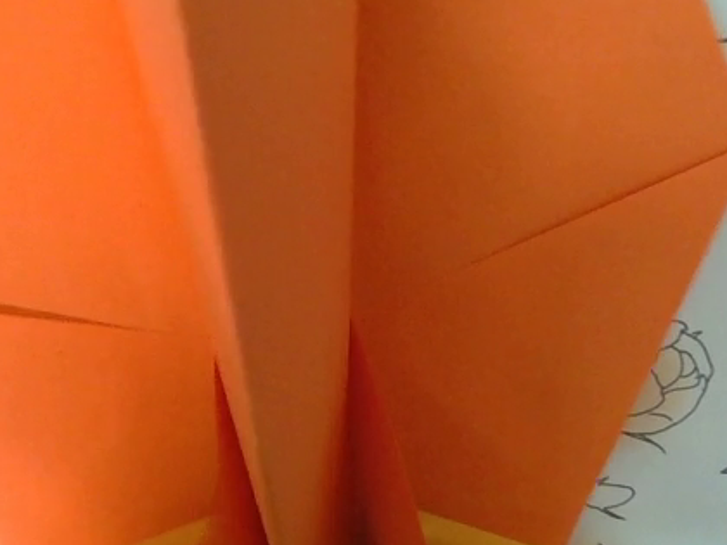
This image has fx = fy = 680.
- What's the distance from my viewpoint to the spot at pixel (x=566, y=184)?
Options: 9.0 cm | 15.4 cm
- 9.0 cm
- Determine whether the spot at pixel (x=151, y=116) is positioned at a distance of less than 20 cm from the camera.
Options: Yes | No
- Yes
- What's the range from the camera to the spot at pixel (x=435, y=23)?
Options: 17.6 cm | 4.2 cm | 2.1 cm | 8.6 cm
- 8.6 cm
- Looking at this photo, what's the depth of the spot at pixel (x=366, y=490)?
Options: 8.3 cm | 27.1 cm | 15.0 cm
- 8.3 cm
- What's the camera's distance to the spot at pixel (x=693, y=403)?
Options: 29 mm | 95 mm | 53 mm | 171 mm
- 95 mm
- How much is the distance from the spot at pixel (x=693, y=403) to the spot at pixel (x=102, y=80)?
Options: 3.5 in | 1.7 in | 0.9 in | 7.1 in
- 3.5 in
